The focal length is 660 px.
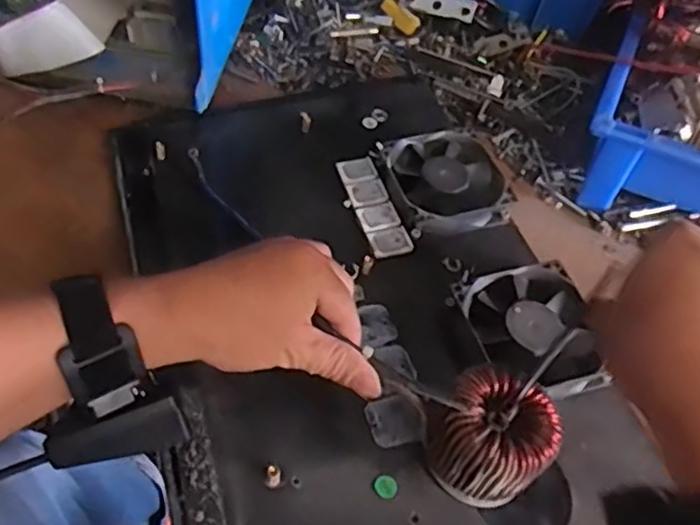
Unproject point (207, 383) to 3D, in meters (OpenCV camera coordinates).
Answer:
(-0.088, 0.073, 0.402)

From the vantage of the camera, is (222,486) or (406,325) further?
(406,325)

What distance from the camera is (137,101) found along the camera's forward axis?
0.54 m

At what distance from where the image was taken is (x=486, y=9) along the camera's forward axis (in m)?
0.65

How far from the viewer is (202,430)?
396mm

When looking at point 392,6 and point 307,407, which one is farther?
point 392,6

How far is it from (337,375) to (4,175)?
0.32 meters

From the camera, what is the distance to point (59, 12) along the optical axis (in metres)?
0.47

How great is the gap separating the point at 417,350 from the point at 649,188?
0.23 m

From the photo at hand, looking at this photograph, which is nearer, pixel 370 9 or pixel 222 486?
pixel 222 486

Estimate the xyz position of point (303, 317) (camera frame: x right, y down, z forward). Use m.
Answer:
(-0.025, 0.028, 0.345)

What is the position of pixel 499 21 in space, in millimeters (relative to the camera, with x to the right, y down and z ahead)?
(144, -238, 654)

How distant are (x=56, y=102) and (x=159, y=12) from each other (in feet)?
0.41

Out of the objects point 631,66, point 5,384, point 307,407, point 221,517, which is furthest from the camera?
point 631,66

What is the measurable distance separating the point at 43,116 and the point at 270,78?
206mm

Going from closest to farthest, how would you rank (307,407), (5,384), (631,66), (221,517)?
1. (5,384)
2. (221,517)
3. (307,407)
4. (631,66)

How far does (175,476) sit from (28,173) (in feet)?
0.90

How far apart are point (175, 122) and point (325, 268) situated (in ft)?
0.78

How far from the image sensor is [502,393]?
1.196 ft

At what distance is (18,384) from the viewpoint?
0.28m

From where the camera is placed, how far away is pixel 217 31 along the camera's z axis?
1.729 feet

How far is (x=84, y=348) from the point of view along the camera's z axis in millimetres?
293

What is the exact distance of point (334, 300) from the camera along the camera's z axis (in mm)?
360
